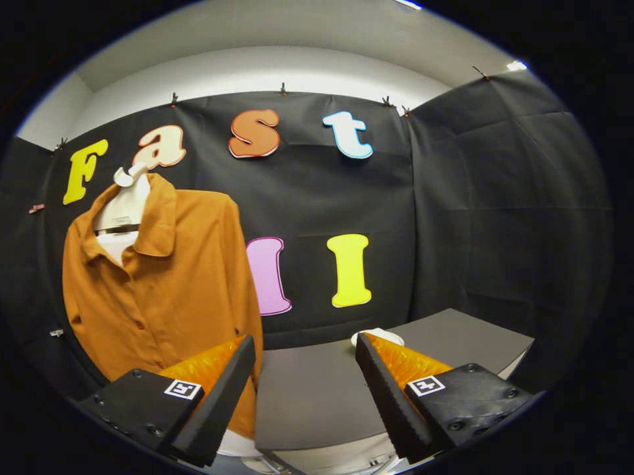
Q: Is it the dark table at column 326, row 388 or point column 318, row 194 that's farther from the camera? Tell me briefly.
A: Point column 318, row 194 is more distant.
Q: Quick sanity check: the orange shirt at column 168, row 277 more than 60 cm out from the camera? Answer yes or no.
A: no
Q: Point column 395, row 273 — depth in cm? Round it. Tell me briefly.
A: Estimated at 95 cm.
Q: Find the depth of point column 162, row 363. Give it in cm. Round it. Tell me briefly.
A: Its depth is about 23 cm.
